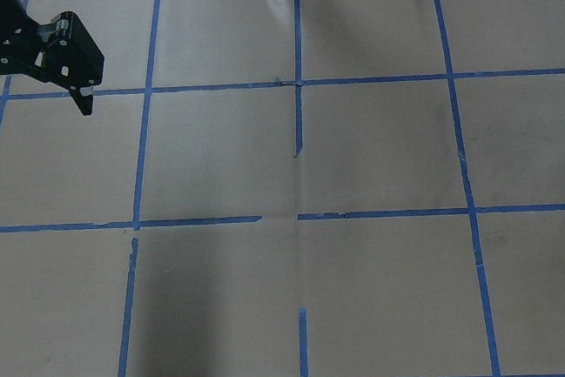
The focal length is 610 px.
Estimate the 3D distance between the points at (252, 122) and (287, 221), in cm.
18.0
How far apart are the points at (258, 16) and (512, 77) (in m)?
0.430
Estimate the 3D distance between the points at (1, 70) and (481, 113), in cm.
70.0
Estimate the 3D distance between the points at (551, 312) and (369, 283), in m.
0.242
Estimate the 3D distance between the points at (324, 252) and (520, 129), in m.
0.359
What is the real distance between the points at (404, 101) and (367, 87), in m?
0.065
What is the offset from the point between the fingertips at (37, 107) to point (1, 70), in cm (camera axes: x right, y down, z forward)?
-0.2, -1.6, -6.6
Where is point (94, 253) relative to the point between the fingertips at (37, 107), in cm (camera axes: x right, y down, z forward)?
-5.0, 14.8, 32.2
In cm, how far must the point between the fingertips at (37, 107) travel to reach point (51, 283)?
37.6
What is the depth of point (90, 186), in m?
0.928
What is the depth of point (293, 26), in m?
1.034
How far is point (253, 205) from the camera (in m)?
0.897
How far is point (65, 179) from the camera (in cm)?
93.5
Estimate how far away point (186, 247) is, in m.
0.872
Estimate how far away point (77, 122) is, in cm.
98.0
